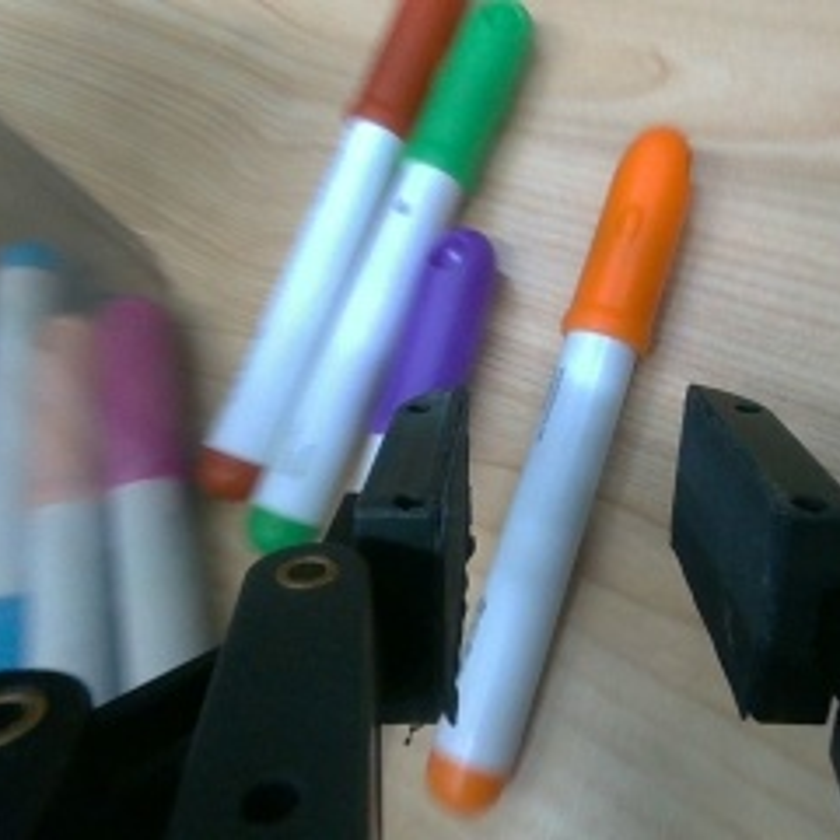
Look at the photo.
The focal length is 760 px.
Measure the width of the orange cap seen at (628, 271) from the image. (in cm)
1.6 cm
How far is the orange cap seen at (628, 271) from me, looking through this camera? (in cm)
14.7 cm
